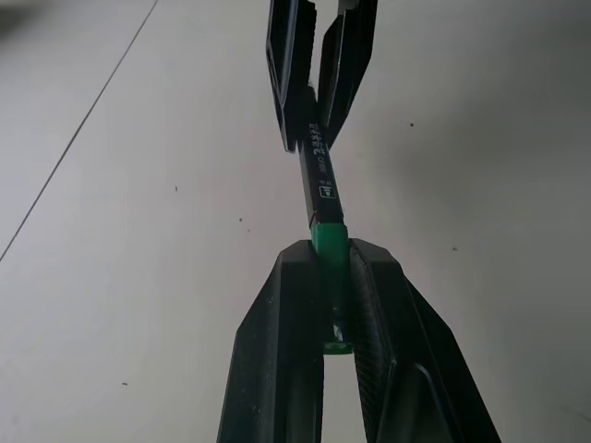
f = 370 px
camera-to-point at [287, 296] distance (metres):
0.068
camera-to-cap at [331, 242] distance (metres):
0.092
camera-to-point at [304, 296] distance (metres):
0.067
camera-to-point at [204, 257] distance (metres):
0.163
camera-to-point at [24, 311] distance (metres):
0.166
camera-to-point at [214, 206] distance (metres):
0.178
